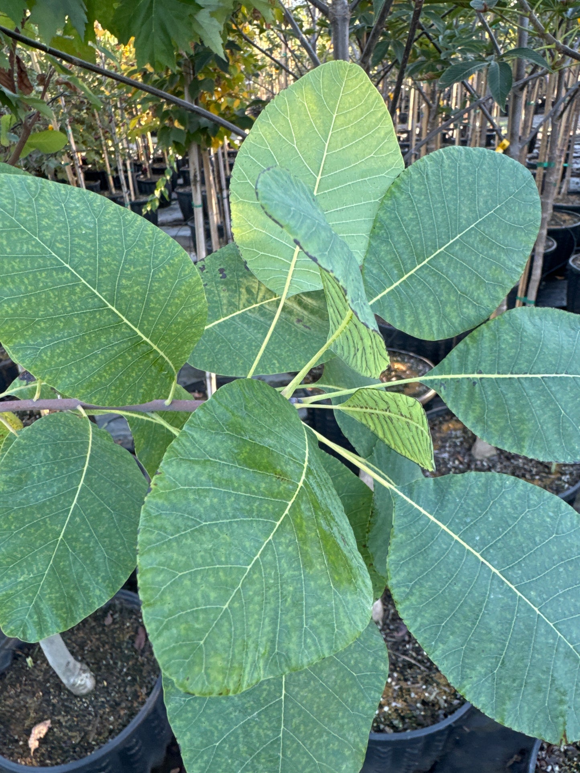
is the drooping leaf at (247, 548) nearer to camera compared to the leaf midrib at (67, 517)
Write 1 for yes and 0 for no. 1
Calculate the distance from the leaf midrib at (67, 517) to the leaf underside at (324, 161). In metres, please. 0.206 m
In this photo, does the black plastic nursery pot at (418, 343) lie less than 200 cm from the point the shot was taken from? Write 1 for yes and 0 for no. 1
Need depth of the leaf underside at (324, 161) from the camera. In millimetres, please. 378 mm
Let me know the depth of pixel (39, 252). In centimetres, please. 33.1 cm
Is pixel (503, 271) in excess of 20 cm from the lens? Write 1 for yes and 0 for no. 1
